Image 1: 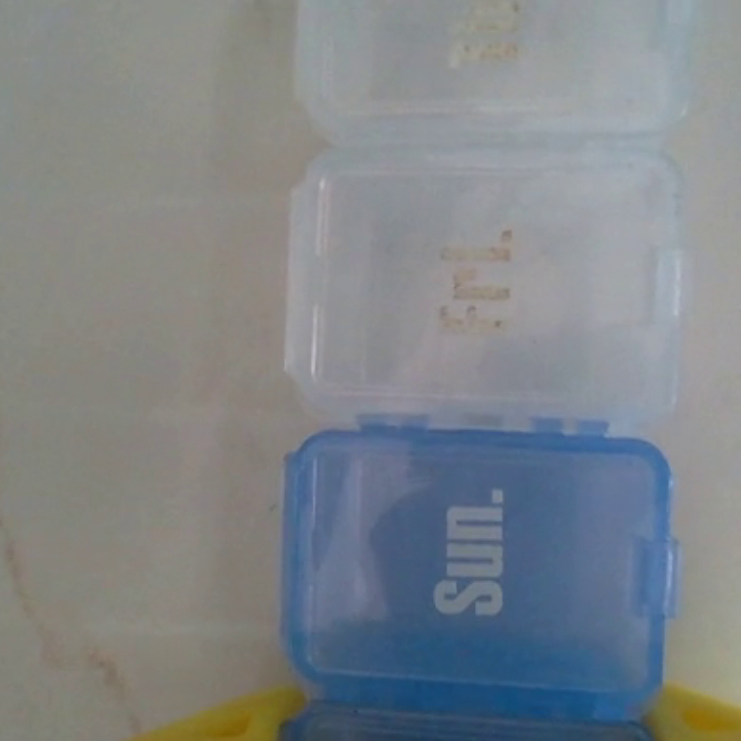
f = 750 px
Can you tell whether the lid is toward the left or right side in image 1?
Right
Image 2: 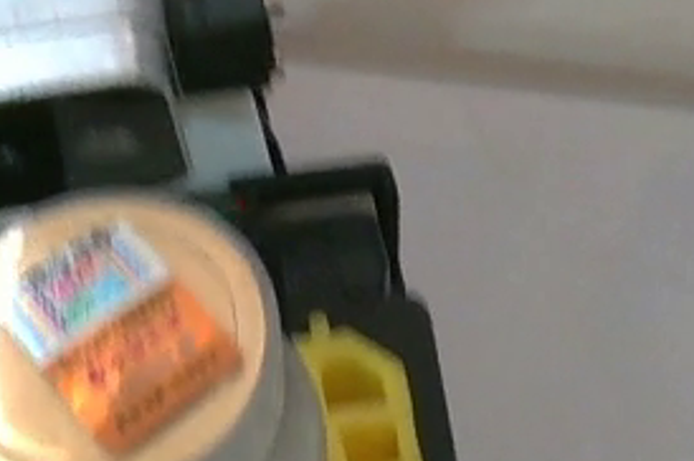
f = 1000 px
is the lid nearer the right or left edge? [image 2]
Left
